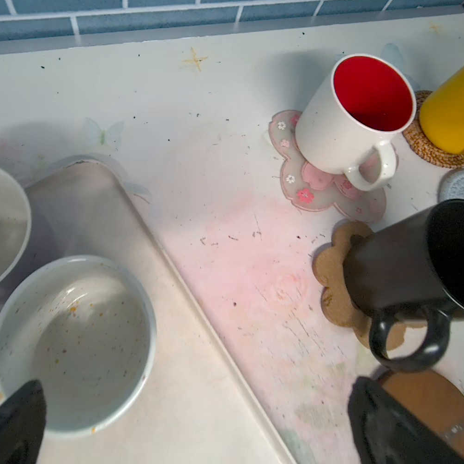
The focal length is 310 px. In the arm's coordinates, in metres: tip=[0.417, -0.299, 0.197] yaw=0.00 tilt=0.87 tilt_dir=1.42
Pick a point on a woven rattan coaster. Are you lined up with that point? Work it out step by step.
Woven rattan coaster: at (427, 151)
Going straight down, the gripper lands at: (160, 354)
Offset right in the image ≈ 0.316 m
Offset up in the image ≈ 0.207 m
Image right, in the arm's axes = (cos(yaw), sin(yaw)) = (cos(0.00), sin(0.00)) = (1.000, 0.000)
Image up, in the arm's axes = (-sin(yaw), cos(yaw)) = (0.000, 1.000)
Move = offset right × image right + offset up × image up = 0.316 × (1.000, 0.000) + 0.207 × (0.000, 1.000) = (0.316, 0.207) m
New position = tip + move = (0.417, -0.299) + (0.316, 0.207) = (0.733, -0.092) m
Distance to move = √(0.316² + 0.207²) = 0.378 m
Lined up (within 0.02 m)? 0.378 ≥ 0.02, so no
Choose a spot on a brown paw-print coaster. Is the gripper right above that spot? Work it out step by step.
Brown paw-print coaster: at (341, 312)
Going straight down, the gripper lands at: (160, 354)
Offset right in the image ≈ 0.170 m
Offset up in the image ≈ 0.031 m
Image right, in the arm's axes = (cos(yaw), sin(yaw)) = (cos(0.00), sin(0.00)) = (1.000, 0.000)
Image up, in the arm's axes = (-sin(yaw), cos(yaw)) = (0.000, 1.000)
Move = offset right × image right + offset up × image up = 0.170 × (1.000, 0.000) + 0.031 × (0.000, 1.000) = (0.170, 0.031) m
New position = tip + move = (0.417, -0.299) + (0.170, 0.031) = (0.587, -0.268) m
Distance to move = √(0.170² + 0.031²) = 0.173 m
Lined up (within 0.02 m)? 0.173 ≥ 0.02, so no
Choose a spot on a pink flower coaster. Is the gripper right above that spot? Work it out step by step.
Pink flower coaster: at (316, 189)
Going straight down, the gripper lands at: (160, 354)
Offset right in the image ≈ 0.164 m
Offset up in the image ≈ 0.151 m
Image right, in the arm's axes = (cos(yaw), sin(yaw)) = (cos(0.00), sin(0.00)) = (1.000, 0.000)
Image up, in the arm's axes = (-sin(yaw), cos(yaw)) = (0.000, 1.000)
Move = offset right × image right + offset up × image up = 0.164 × (1.000, 0.000) + 0.151 × (0.000, 1.000) = (0.164, 0.151) m
New position = tip + move = (0.417, -0.299) + (0.164, 0.151) = (0.581, -0.148) m
Distance to move = √(0.164² + 0.151²) = 0.223 m
Lined up (within 0.02 m)? 0.223 ≥ 0.02, so no
